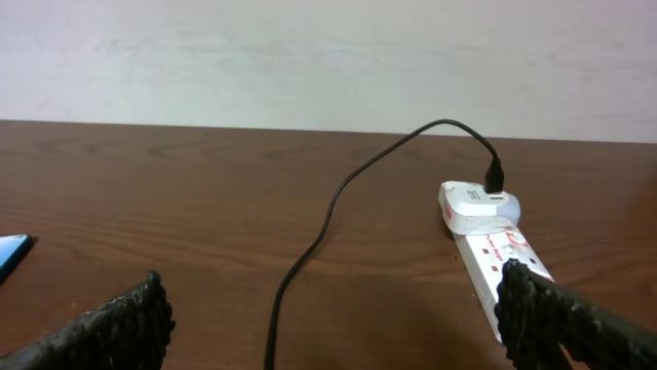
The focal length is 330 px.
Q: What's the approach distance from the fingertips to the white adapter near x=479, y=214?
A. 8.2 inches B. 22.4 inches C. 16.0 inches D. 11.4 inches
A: A
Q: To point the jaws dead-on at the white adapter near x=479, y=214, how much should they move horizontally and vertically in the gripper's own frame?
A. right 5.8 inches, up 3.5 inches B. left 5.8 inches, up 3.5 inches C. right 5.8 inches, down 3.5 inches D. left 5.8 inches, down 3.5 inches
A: C
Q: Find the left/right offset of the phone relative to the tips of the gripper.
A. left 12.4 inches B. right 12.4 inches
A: A
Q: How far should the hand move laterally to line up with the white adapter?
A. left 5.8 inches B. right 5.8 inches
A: B
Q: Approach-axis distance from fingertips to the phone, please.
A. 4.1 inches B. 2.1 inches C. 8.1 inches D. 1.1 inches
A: C
